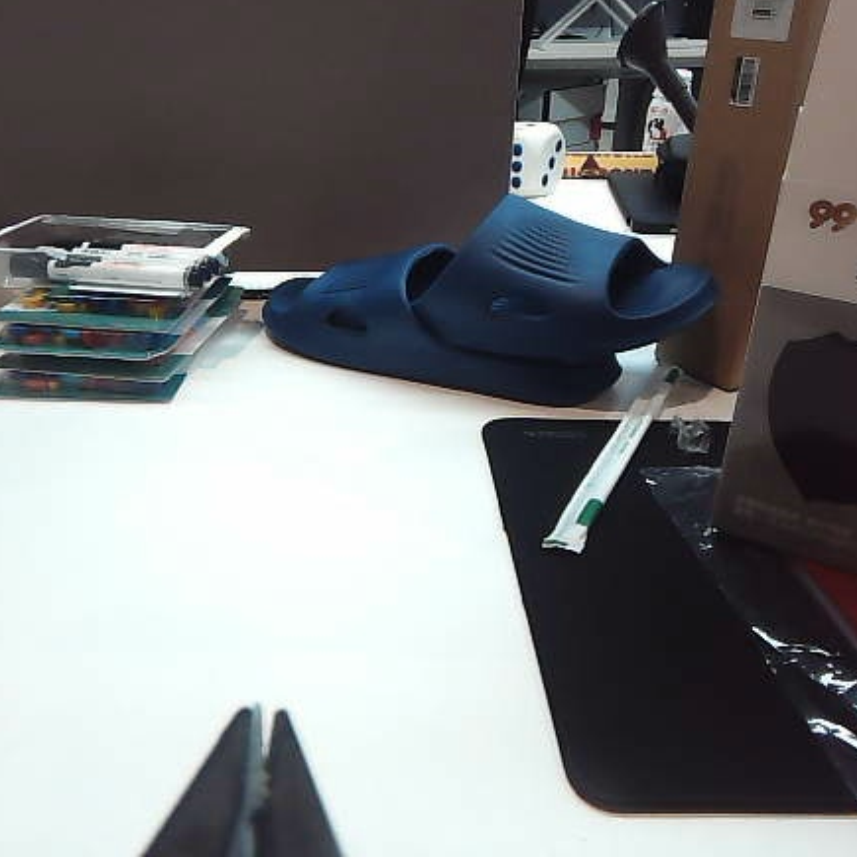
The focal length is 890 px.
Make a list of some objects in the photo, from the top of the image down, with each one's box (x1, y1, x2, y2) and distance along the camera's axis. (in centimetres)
- white dice: [508, 122, 565, 197], 114.5 cm
- blue slipper: [264, 195, 713, 406], 56.7 cm
- pen: [542, 366, 682, 554], 46.6 cm
- clear plastic wrapper: [670, 418, 713, 455], 53.1 cm

